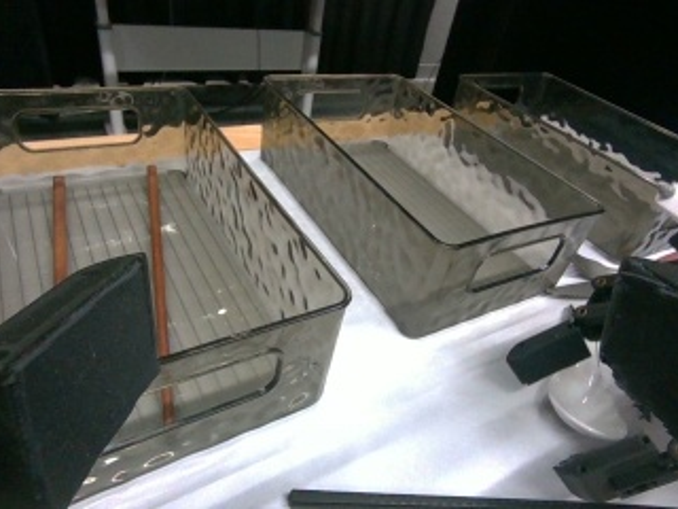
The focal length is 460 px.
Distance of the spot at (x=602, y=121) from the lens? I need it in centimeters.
Close to 53.8 centimeters.

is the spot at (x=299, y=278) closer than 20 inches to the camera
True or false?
true

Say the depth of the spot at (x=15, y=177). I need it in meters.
About 0.339 meters from the camera.

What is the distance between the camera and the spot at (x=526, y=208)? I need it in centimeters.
The depth is 37.6 centimeters.

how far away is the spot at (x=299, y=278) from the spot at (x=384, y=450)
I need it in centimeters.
I get 9.8 centimeters.

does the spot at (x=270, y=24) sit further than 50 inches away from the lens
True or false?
true

